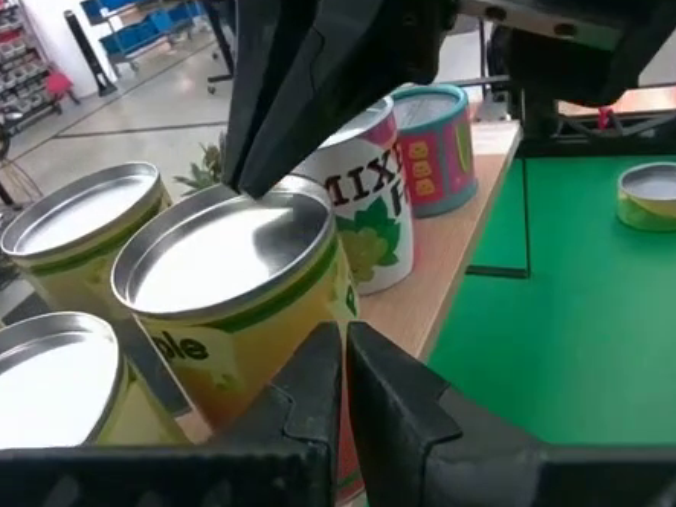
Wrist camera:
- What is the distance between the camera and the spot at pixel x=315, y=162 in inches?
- 8.3 in
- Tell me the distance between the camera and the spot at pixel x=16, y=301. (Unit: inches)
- 90.9 in
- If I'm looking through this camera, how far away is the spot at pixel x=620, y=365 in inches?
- 14.1 in
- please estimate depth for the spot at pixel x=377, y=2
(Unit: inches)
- 5.3 in
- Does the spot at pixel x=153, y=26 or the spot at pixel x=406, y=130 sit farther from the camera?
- the spot at pixel x=153, y=26
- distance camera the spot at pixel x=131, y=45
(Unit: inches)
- 194.5 in
